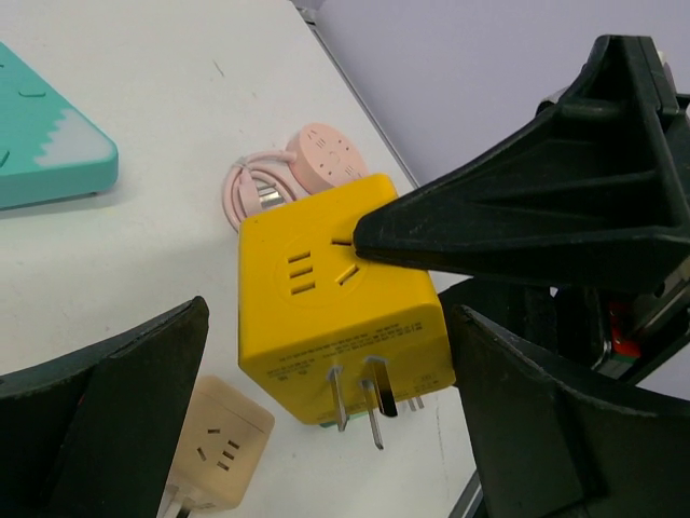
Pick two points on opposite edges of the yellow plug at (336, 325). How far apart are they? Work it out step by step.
Real size ~ 7.6 cm
Opposite edges: (294, 203), (365, 410)
Size in the image = sqrt((365 - 294)**2 + (410 - 203)**2) = 219 px
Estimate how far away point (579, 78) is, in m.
0.139
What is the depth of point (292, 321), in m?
0.118
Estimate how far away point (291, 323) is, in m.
0.117
